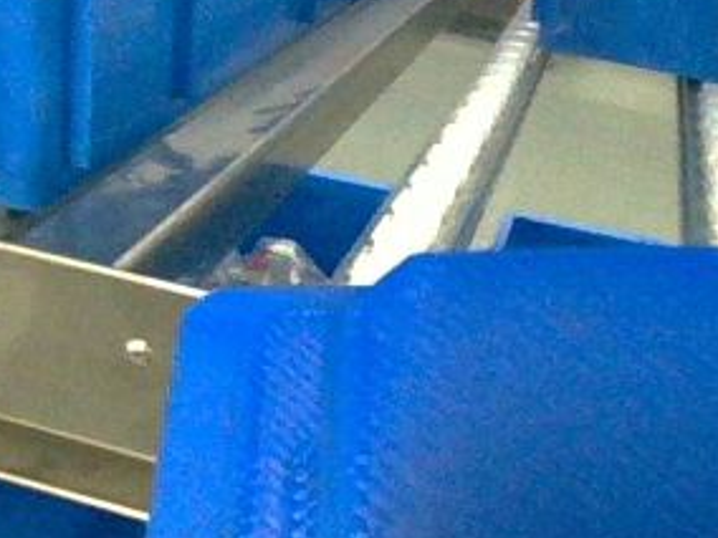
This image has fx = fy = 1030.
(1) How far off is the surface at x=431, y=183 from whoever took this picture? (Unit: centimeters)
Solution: 49.8 centimeters.
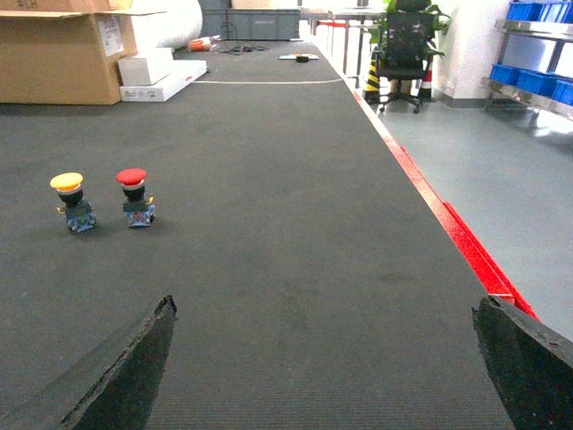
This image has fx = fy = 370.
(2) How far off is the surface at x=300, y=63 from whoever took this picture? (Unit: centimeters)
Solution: 187.4 centimeters.
